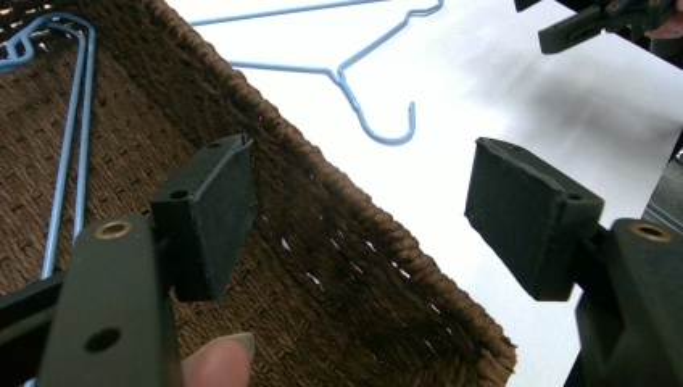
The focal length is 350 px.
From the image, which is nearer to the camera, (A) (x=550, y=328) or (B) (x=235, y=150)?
(B) (x=235, y=150)

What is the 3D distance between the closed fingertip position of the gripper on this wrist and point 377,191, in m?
0.17

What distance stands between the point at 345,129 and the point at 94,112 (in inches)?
7.69

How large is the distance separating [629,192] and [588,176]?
3.9 centimetres

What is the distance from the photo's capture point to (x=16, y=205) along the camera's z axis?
0.715ft

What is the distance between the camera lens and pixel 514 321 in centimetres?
24.1

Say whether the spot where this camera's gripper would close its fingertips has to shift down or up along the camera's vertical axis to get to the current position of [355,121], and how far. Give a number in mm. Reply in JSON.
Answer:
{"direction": "up", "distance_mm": 59}

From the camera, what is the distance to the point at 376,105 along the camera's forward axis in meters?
0.33

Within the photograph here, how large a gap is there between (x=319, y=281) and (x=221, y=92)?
0.12m

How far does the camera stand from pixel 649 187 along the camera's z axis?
333mm

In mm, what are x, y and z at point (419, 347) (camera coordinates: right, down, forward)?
(34, 66, 151)

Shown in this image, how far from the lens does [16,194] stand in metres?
0.22

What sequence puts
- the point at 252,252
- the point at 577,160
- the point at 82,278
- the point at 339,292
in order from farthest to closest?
the point at 577,160
the point at 252,252
the point at 339,292
the point at 82,278

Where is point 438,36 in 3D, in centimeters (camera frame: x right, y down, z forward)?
(11.3, -18.2, 40.3)

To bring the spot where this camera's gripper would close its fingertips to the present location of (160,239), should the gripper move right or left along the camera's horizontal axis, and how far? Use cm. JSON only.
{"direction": "left", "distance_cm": 4.4}

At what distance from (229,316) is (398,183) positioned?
159mm

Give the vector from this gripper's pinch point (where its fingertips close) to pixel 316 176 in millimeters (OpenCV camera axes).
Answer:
(-14, -2, 28)

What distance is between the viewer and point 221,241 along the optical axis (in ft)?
0.28

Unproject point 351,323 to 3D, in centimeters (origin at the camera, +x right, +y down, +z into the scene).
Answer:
(0.6, 7.6, 20.6)

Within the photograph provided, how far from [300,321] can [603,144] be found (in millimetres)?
351

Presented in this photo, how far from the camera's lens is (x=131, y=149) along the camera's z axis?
252 mm

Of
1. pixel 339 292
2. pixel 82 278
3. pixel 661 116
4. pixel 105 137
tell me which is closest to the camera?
pixel 82 278

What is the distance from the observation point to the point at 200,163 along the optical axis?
0.09m

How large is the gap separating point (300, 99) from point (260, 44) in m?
0.08

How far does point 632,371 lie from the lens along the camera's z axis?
5.5cm

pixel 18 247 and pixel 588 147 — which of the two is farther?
pixel 588 147

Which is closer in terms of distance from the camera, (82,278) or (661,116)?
(82,278)
